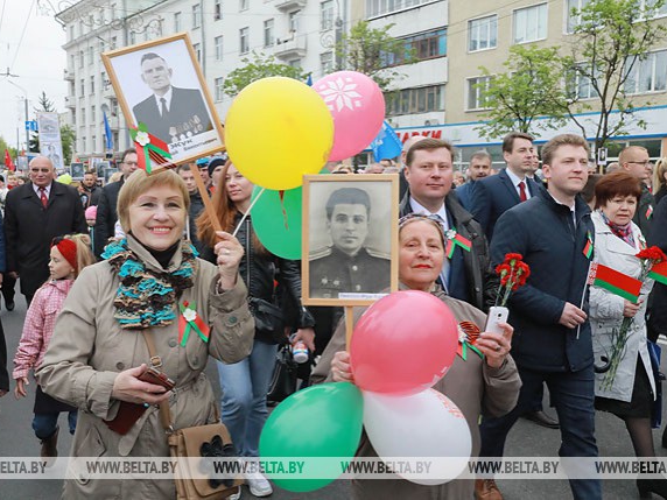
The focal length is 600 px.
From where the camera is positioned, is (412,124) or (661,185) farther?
(412,124)

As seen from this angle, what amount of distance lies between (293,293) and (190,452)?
1.70 meters

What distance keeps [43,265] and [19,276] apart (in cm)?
39

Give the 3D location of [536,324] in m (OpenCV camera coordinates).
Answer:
(1.21, 0.44, 3.58)

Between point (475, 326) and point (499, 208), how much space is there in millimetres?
3345

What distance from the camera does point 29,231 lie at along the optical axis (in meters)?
6.48

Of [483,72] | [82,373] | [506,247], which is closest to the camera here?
[82,373]

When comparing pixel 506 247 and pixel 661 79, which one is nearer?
pixel 506 247

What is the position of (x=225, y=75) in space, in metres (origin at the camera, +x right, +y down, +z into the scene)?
(-7.49, -12.14, 41.27)

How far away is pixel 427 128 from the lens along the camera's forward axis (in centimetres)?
3075

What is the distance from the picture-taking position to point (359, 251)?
2.07 metres

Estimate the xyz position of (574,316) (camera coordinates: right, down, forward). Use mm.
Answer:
(1375, 380, 3444)

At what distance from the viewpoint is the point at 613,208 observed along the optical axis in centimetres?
408

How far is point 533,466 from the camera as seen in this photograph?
4.30 m

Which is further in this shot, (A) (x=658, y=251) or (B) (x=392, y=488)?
(A) (x=658, y=251)

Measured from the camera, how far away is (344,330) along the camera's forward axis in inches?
96.3

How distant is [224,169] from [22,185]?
413 cm

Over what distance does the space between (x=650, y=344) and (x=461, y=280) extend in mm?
2527

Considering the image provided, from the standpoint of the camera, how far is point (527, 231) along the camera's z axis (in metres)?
3.54

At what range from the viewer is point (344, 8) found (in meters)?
30.3

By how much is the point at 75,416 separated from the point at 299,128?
330 cm

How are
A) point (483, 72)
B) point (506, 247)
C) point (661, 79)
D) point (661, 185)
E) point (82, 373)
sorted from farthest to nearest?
point (483, 72), point (661, 79), point (661, 185), point (506, 247), point (82, 373)

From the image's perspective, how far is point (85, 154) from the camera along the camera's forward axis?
59.7 meters
